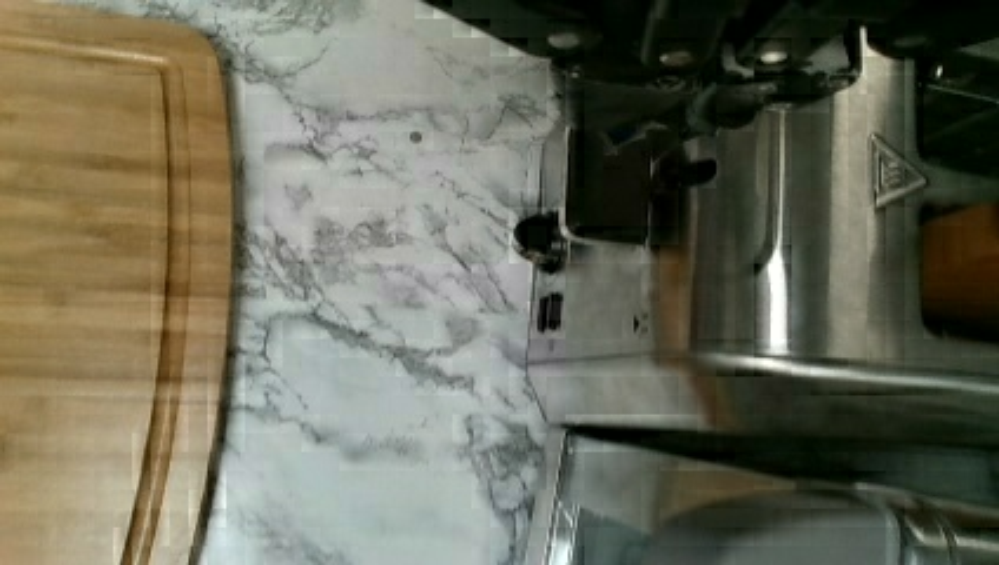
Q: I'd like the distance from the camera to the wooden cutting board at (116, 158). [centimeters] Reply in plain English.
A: Approximately 31.1 centimetres.
